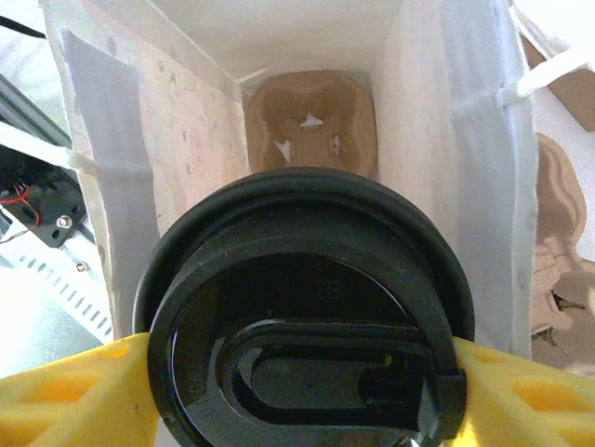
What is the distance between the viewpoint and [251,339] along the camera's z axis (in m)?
0.08

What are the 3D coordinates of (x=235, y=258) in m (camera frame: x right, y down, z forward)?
(-0.012, 0.007, 0.072)

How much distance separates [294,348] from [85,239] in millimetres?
375

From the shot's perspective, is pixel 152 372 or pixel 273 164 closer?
pixel 152 372

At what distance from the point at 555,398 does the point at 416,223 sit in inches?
1.66

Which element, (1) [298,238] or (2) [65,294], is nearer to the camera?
(1) [298,238]

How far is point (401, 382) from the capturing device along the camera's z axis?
0.252 ft

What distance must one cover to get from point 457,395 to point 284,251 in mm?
47

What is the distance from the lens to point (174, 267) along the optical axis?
0.292ft

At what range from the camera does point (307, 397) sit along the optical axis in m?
0.08

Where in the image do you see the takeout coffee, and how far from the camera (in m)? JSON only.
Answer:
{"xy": [302, 298], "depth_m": 0.076}

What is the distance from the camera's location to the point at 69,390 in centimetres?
7.2

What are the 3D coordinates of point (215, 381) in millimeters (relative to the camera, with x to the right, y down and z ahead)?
(-18, 35, 80)

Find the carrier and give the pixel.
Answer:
[311, 115]

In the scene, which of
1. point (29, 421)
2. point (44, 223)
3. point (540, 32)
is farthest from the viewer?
point (44, 223)

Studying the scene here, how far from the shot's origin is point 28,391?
6.6cm

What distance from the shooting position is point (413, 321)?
0.07m

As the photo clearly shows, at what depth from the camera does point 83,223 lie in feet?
1.24

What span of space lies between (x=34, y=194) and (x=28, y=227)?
0.120ft
